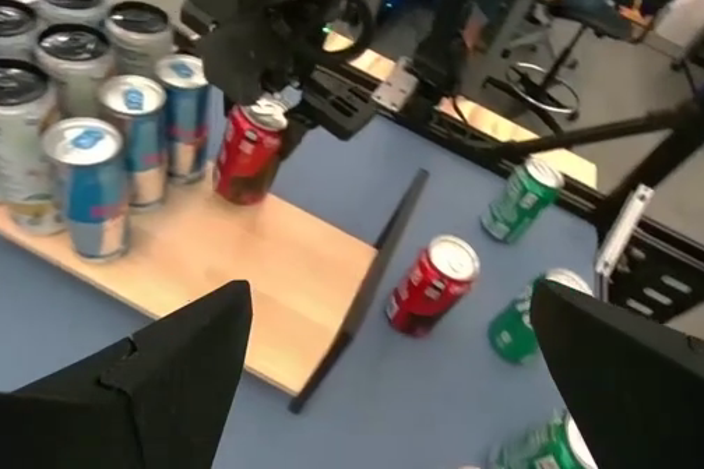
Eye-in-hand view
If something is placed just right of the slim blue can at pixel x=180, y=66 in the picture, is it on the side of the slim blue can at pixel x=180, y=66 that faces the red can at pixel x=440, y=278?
Yes.
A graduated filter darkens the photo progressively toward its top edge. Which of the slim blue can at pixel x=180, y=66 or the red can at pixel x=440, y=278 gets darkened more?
The slim blue can.
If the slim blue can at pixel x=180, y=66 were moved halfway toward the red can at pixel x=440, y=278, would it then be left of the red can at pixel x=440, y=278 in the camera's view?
Yes.
